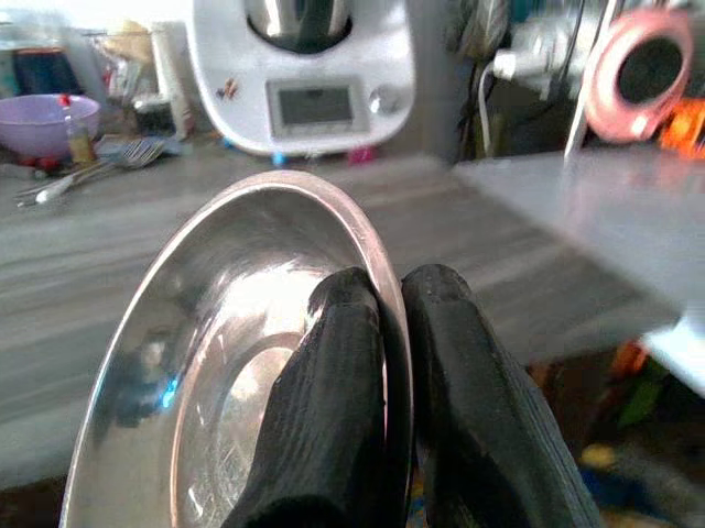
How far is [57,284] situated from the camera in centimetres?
32.0

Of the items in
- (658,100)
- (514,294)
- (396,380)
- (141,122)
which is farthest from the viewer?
(141,122)

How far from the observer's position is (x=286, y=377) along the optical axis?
0.222 feet

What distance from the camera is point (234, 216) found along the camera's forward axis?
0.515ft

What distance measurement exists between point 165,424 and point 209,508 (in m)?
0.039

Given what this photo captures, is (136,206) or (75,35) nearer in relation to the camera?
(136,206)

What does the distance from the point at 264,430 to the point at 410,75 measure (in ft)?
1.988

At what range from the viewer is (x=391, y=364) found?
78 mm

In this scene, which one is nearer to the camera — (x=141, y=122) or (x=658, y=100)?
(x=658, y=100)

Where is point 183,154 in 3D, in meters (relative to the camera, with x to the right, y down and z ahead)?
(-0.237, -0.145, 0.622)

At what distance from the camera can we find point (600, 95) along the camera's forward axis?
0.549m

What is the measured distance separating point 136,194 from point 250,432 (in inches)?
16.12

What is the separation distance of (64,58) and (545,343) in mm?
786

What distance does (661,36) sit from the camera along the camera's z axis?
52.4cm

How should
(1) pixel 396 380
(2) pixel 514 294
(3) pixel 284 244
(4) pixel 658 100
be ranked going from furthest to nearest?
(4) pixel 658 100, (2) pixel 514 294, (3) pixel 284 244, (1) pixel 396 380

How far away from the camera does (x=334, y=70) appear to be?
0.586 metres

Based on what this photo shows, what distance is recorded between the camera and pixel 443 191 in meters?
0.470

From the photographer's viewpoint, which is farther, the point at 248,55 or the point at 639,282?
the point at 248,55

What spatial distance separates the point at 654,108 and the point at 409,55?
0.325m

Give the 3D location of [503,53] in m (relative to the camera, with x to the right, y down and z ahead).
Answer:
(0.225, -0.305, 0.659)

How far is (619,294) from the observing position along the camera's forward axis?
29.2 centimetres

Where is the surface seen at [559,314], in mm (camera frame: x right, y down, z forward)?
(128, 35, 275)

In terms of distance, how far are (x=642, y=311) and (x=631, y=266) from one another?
0.192 ft
